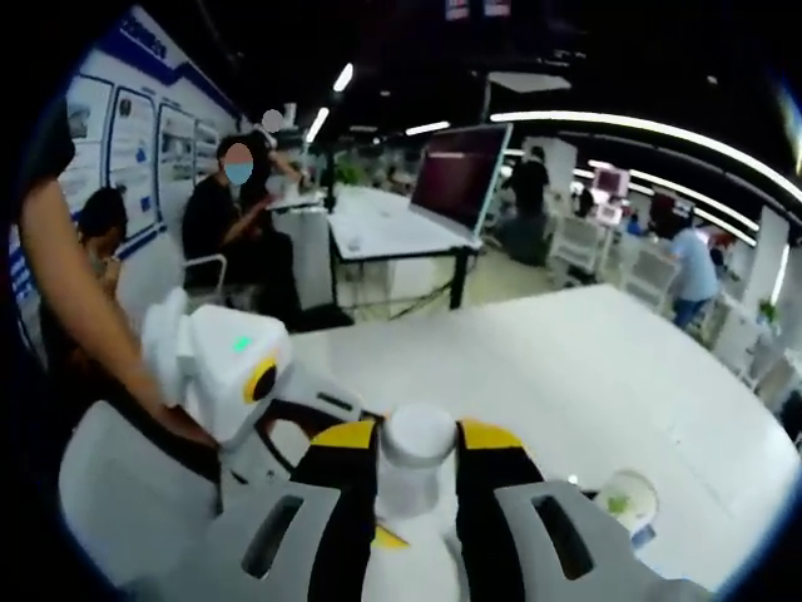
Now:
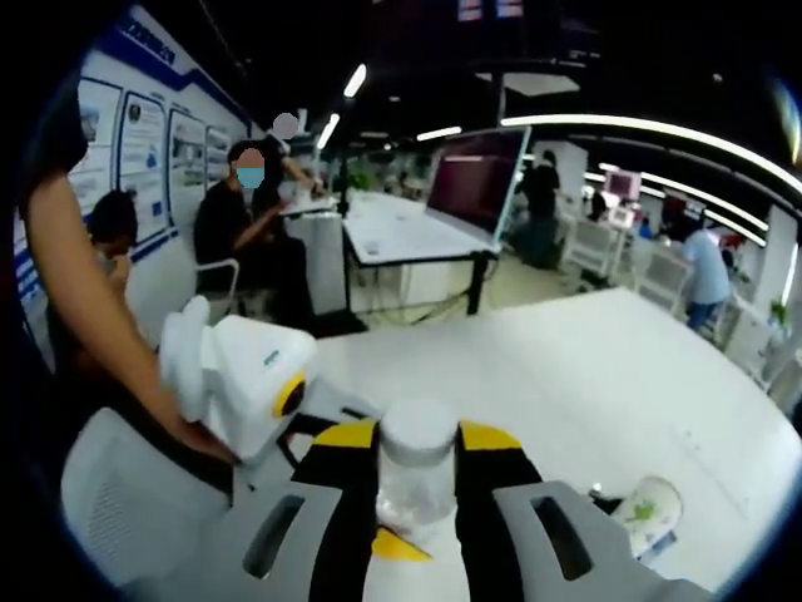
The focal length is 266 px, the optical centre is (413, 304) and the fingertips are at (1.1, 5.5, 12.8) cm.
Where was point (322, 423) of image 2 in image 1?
[301, 410]
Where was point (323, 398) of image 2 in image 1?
[301, 386]
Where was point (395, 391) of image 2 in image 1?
[379, 383]
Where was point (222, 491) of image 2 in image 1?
[210, 480]
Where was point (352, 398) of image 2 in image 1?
[330, 387]
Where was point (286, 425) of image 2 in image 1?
[263, 410]
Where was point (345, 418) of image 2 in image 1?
[324, 405]
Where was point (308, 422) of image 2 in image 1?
[286, 407]
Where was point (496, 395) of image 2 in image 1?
[477, 388]
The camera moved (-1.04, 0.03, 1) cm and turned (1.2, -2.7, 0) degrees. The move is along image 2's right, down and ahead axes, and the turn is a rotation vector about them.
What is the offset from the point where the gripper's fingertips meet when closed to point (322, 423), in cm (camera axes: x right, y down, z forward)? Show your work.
Same point in image 1: (301, 410)
Lens distortion: too large to triangulate
Estimated depth ≈ 15.7 cm
Right of the camera ≈ -6.1 cm
Down from the camera ≈ 7.9 cm
Offset = (right, down, depth) - fingertips = (-6.1, 7.9, 15.7) - (1.1, 5.5, 12.8) = (-7.2, 2.4, 2.9) cm
If I closed now, would that point be between the fingertips? no
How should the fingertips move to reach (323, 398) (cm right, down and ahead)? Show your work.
Same point in image 1: (301, 386)
Lens distortion: small
With the camera's turn undone = (301, 386) rotated by (-1.2, 2.7, 0) degrees = (315, 391)
Shift in x = 315 - 323 = -8 px, too small to triangulate
Estimated depth ≈ 16.6 cm
Right of the camera ≈ -6.1 cm
Down from the camera ≈ 6.4 cm
Offset = (right, down, depth) - fingertips = (-6.1, 6.4, 16.6) - (1.1, 5.5, 12.8) = (-7.2, 0.9, 3.8) cm
If I closed now, would that point be between the fingertips? no
